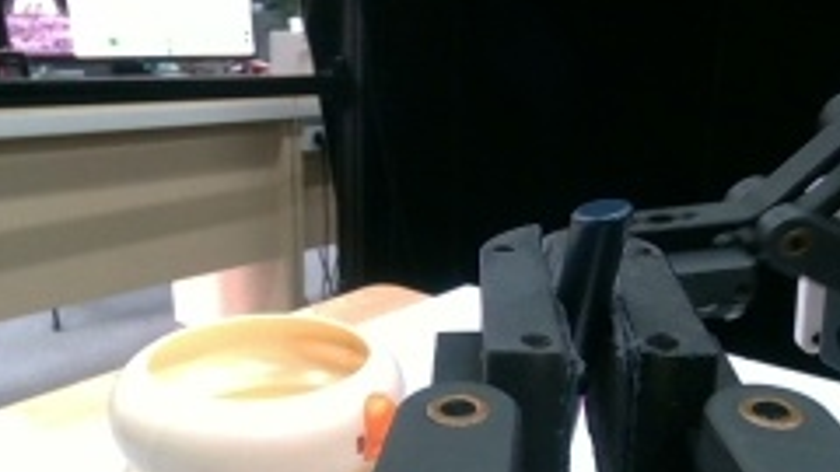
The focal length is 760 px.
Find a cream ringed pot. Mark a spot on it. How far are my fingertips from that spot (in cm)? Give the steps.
Where the fingertips would meet: at (557, 303), depth ≈ 11.2 cm
Cream ringed pot: at (208, 445), depth ≈ 23.1 cm
Forward = object depth − fingertip depth = 23.1 − 11.2 = 11.9 cm
Right of the fingertips ≈ -9.6 cm
Down from the fingertips ≈ 4.5 cm
Total distance = √(forward² + right² + down²) = √(11.9² + (-9.6)² + 4.5²) = 15.9 cm
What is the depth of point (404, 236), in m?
1.603
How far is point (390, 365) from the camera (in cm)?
27.6
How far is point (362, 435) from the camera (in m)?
0.248
